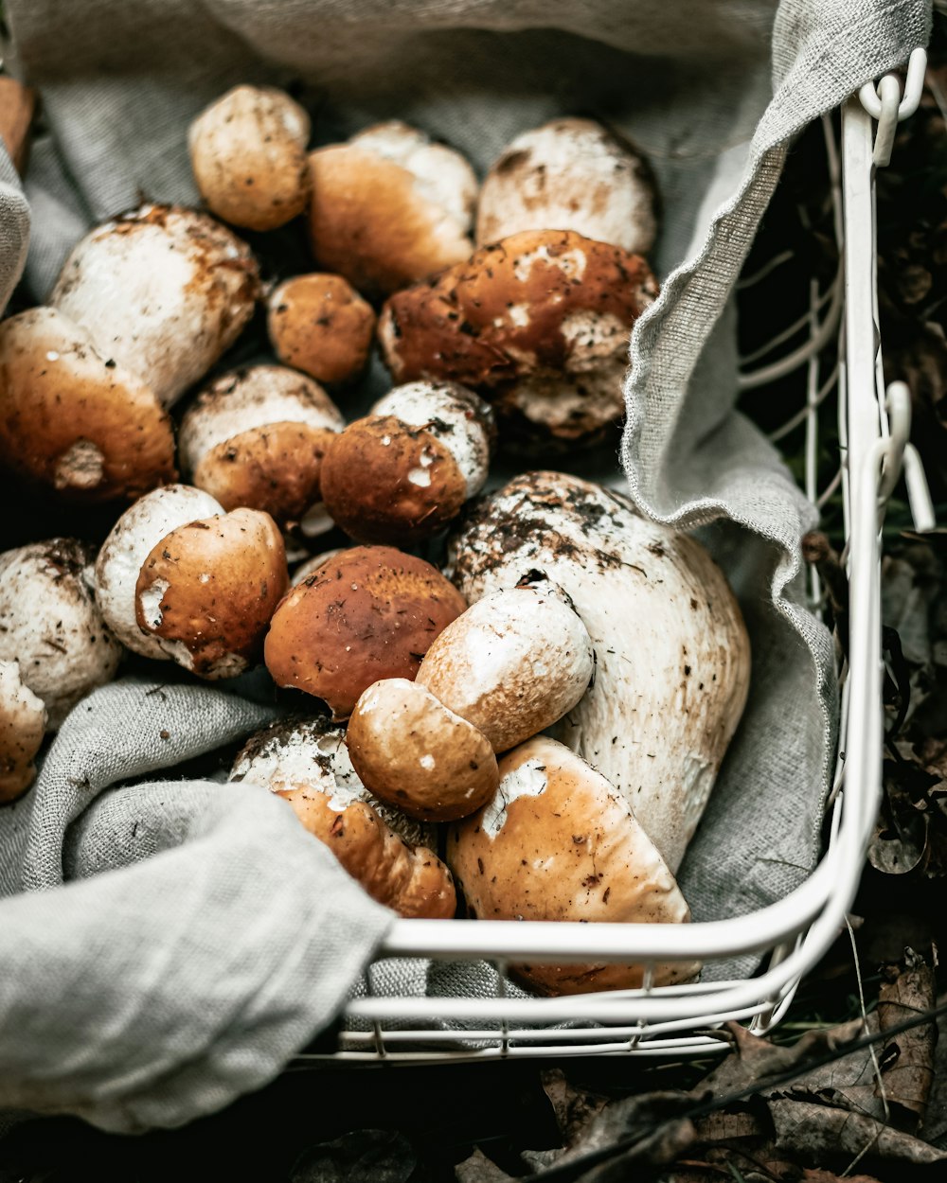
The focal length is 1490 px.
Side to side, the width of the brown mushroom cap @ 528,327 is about 0.092 metres.
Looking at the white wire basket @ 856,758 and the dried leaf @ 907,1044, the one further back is the dried leaf.
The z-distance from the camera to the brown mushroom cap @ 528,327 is 0.530 metres.
